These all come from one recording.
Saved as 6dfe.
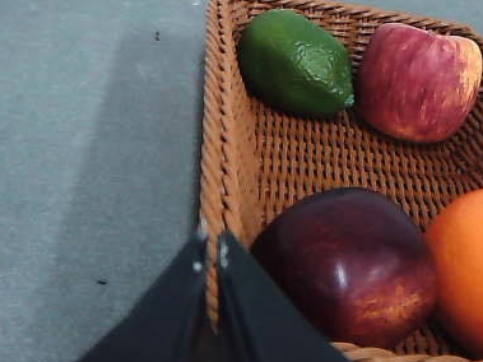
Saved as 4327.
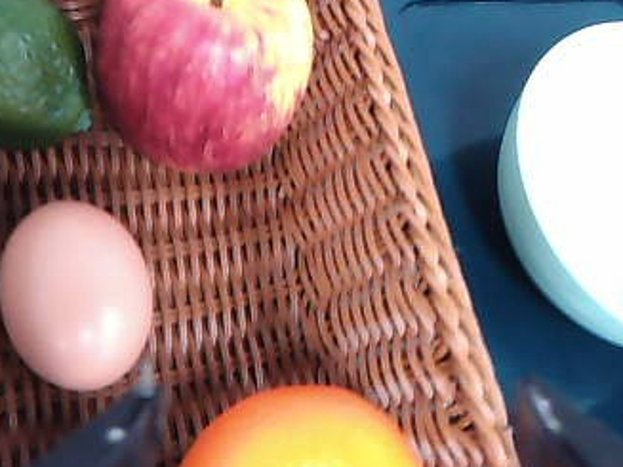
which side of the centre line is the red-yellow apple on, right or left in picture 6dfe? Right.
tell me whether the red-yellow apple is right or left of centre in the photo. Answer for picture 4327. Left.
